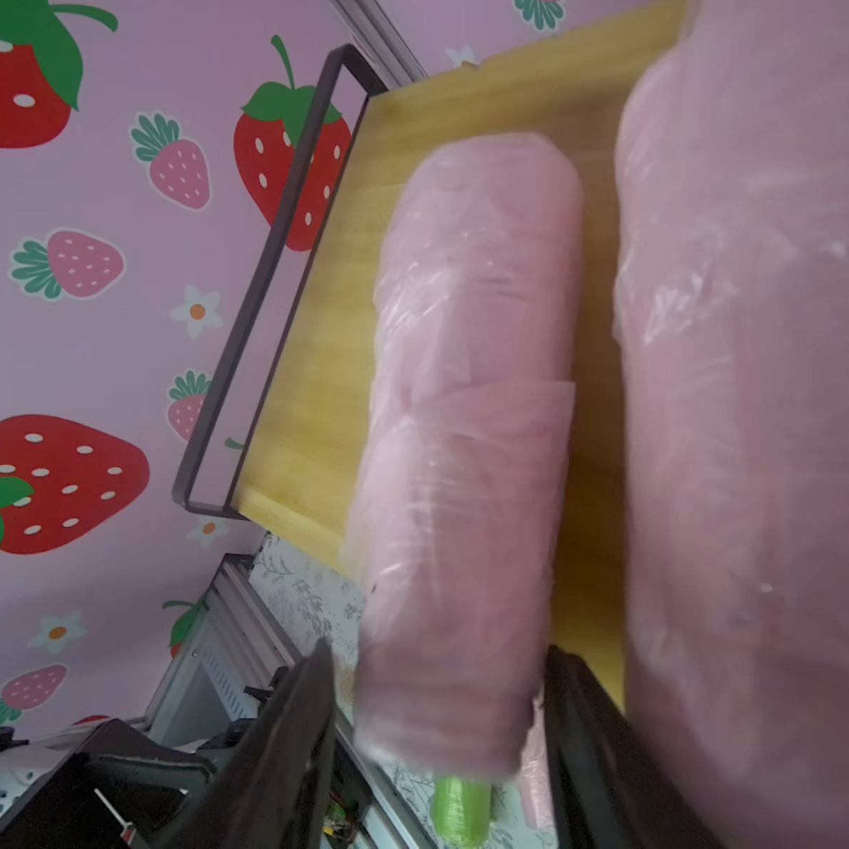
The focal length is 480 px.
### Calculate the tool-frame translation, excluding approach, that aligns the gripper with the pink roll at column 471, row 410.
right by 8 mm, then up by 40 mm

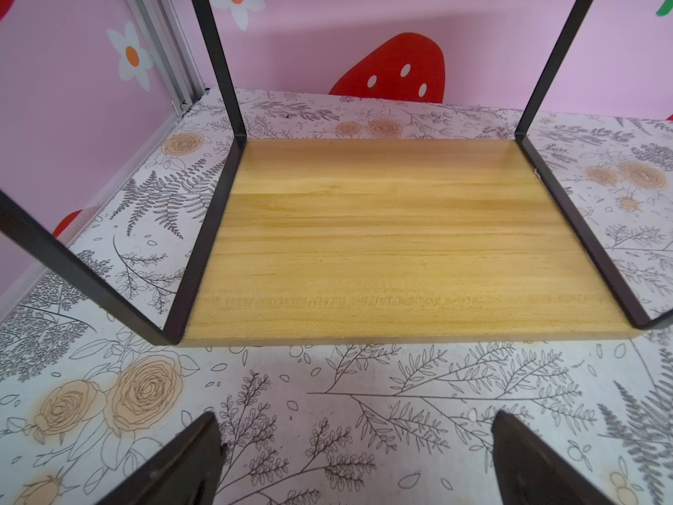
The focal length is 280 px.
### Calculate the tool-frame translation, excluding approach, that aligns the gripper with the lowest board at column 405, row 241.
right by 33 mm, then up by 6 mm

